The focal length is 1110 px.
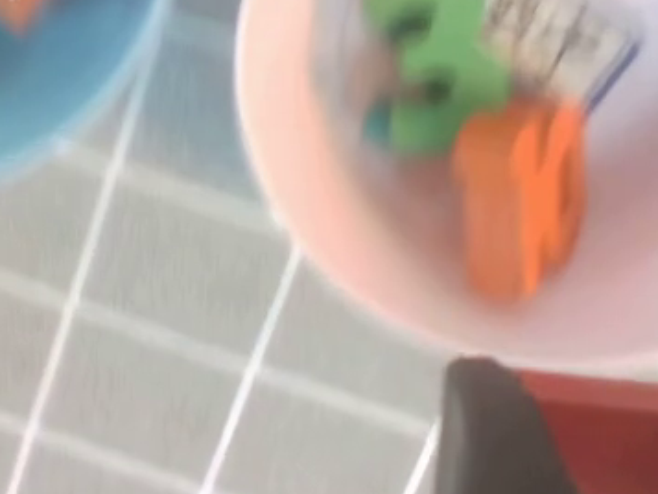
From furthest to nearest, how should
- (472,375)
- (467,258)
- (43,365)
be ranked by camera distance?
(43,365) > (467,258) > (472,375)

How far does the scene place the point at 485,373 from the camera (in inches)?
4.50

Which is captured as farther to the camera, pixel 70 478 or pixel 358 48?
pixel 70 478

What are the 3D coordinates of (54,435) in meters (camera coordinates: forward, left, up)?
(0.292, 0.073, -0.050)

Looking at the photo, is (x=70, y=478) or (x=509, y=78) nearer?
(x=509, y=78)

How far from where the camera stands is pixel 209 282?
0.274 meters

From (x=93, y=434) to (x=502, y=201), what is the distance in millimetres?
129

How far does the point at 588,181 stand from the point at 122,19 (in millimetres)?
109

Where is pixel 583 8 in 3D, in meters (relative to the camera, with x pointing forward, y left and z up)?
(0.247, -0.055, 0.052)

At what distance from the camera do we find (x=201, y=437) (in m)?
0.288

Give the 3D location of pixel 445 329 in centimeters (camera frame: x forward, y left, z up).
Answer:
(22.4, -2.3, -1.6)

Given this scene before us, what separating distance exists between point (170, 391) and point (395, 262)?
81 mm

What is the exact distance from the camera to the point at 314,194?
23.1cm

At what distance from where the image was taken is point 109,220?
10.70 inches

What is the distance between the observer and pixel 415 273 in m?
0.237

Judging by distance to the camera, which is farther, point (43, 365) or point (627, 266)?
point (43, 365)

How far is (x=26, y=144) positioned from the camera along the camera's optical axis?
221 millimetres

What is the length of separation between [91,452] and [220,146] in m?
0.092

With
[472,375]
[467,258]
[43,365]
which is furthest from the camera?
[43,365]

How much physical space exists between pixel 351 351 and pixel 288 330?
1.6cm

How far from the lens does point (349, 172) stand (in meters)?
0.253

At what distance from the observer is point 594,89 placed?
0.825 ft
